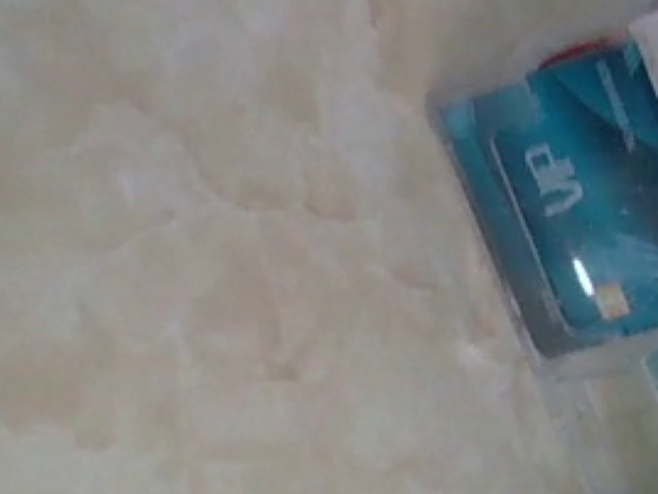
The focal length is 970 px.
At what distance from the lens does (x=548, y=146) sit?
0.969ft

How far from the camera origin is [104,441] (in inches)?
7.89

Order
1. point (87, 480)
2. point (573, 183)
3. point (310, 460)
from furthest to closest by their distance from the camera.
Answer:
point (573, 183), point (310, 460), point (87, 480)

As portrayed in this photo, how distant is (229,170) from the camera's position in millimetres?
234

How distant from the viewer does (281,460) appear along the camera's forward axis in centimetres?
23.5

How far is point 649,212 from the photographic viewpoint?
0.294 meters

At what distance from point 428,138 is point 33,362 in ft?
0.481

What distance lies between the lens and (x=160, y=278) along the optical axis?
0.215m

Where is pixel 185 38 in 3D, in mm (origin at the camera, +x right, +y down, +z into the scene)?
(-35, -50, 229)

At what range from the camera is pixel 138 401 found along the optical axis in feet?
0.680

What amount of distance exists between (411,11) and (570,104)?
55mm

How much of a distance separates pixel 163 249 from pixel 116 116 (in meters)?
0.032

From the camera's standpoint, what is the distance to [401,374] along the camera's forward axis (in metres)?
0.271

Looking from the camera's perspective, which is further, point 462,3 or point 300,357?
point 462,3

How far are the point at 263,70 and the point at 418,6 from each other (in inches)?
2.88

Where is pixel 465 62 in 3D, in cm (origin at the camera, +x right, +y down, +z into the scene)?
(4.3, -5.9, 31.1)

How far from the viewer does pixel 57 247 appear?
197 mm

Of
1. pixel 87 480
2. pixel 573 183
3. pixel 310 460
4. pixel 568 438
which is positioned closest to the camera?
pixel 87 480

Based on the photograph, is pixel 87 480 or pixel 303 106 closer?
pixel 87 480

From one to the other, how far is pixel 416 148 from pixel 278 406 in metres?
0.093

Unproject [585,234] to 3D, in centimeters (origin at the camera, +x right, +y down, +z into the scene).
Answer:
(7.7, -0.4, 30.1)

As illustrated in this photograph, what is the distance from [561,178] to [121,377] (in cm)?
15.4

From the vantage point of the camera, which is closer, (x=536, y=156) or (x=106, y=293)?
(x=106, y=293)
